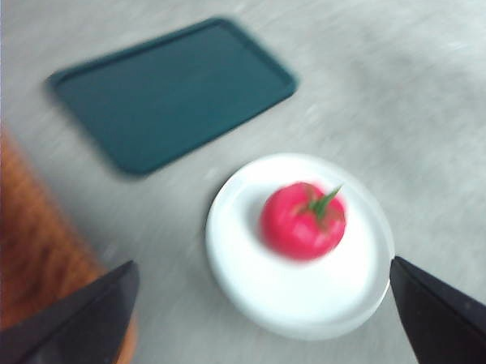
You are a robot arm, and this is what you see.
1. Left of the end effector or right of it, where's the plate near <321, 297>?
right
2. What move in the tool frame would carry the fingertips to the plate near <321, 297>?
right by 5.2 cm, then down by 15.5 cm, then forward by 18.2 cm
